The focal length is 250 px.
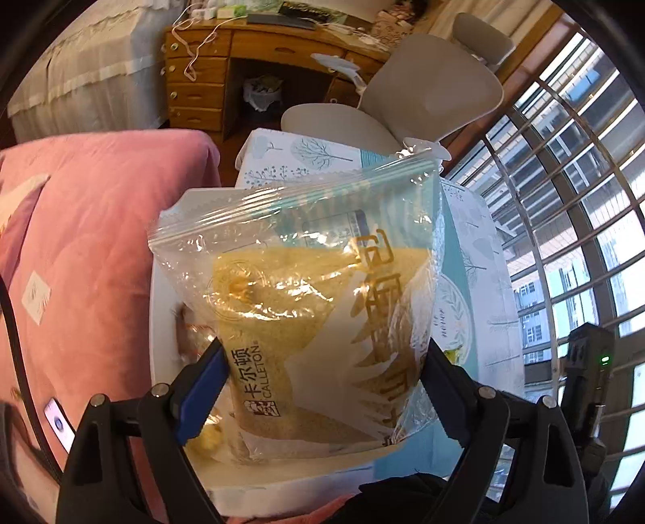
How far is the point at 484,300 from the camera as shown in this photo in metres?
0.445

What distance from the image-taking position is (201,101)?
0.935m

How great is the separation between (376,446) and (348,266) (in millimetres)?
97

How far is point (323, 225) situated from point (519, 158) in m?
0.949

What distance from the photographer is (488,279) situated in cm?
47.6

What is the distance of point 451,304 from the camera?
41.1cm

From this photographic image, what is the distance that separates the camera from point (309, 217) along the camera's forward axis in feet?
0.328

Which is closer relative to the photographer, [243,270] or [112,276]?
[243,270]

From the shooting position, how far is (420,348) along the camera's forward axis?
0.096 meters

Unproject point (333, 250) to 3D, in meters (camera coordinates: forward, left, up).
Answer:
(0.098, -0.005, 0.009)

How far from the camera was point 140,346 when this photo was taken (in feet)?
1.209

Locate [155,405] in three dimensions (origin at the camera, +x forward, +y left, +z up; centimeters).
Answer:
(6.1, 5.6, -4.5)

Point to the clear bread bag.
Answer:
[323, 323]

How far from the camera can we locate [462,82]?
556mm

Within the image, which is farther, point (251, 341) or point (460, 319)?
point (460, 319)

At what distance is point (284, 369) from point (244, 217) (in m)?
0.066

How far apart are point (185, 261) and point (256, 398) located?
70mm

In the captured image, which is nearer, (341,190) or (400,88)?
(341,190)
